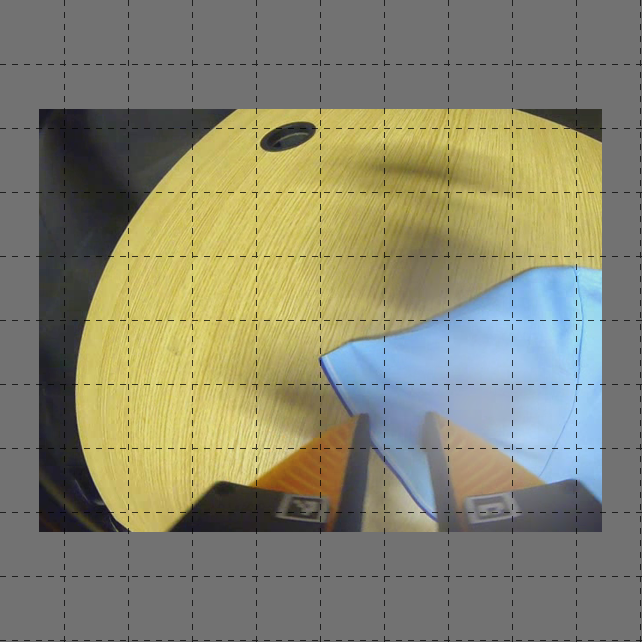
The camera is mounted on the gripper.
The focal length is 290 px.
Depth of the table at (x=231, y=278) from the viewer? 7.6 inches
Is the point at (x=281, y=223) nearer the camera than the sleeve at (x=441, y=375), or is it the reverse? the sleeve at (x=441, y=375)
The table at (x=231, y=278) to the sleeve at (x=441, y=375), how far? 6.1 inches
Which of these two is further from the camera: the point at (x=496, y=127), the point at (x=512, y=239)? the point at (x=496, y=127)
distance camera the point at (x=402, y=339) 5.8 inches
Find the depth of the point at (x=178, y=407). 7.1 inches
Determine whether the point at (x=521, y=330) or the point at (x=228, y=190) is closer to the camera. the point at (x=521, y=330)
